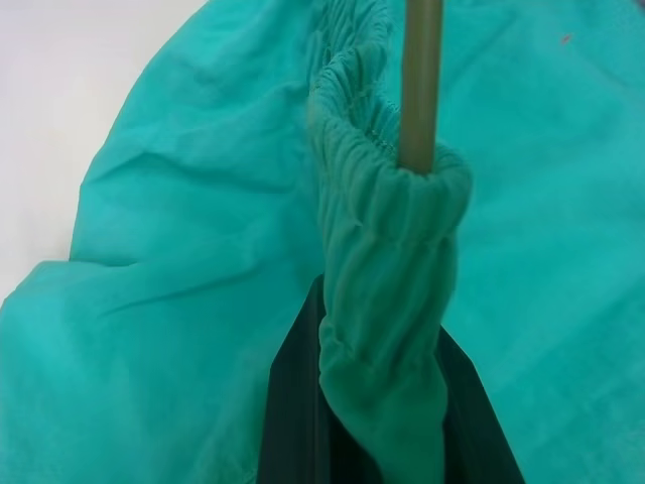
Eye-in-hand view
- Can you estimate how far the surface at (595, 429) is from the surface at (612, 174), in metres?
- Roughly 0.087 m in a straight line.
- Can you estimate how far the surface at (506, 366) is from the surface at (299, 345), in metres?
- Roughly 0.088 m in a straight line.
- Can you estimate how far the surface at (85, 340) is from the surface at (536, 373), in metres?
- Roughly 0.149 m in a straight line.
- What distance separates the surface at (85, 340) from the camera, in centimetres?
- Roughly 13.3 cm from the viewpoint.
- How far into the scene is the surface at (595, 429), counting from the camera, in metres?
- It's 0.119 m away.
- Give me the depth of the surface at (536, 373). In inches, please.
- Roughly 4.9 in.
